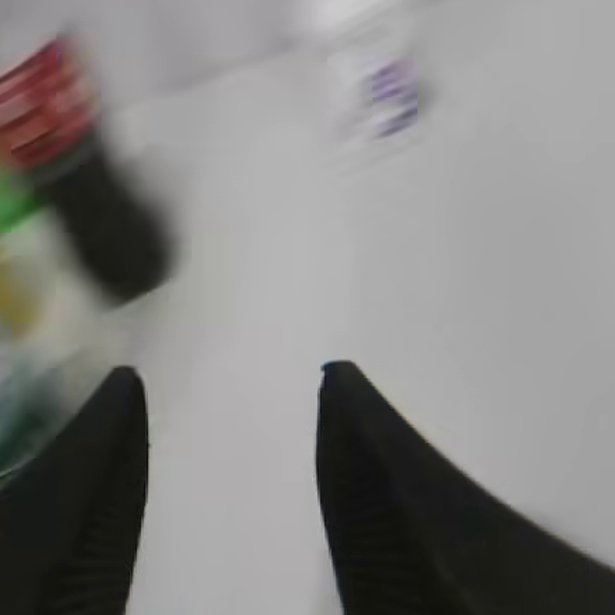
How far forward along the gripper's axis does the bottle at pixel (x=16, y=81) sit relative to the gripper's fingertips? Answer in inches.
Still 8.1 inches.

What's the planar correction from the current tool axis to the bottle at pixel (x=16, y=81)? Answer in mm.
The sideways and vertical offset from the gripper's axis to the bottle at pixel (x=16, y=81) is 88 millimetres to the left and 26 millimetres up.

